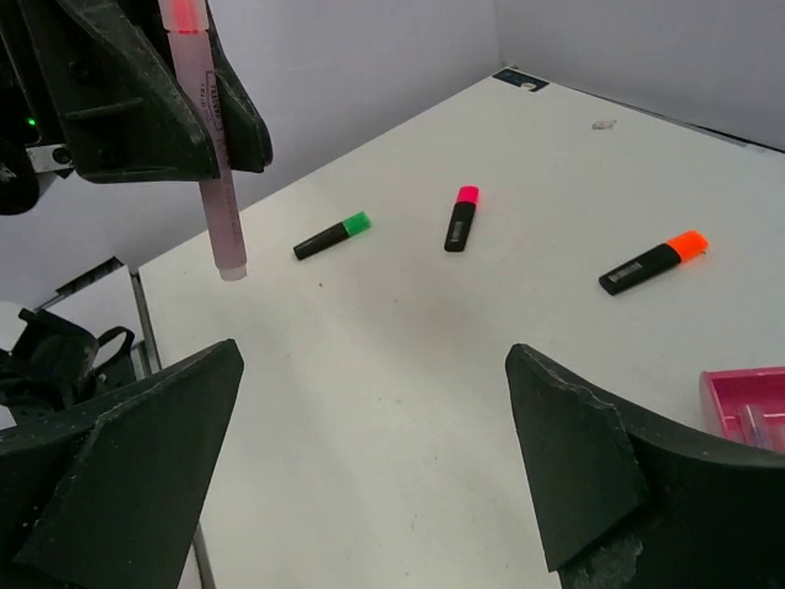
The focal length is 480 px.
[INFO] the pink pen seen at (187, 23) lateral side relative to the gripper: left
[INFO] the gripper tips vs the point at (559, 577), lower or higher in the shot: higher
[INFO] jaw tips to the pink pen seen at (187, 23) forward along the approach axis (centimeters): 6.4
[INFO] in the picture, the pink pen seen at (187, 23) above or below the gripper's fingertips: above
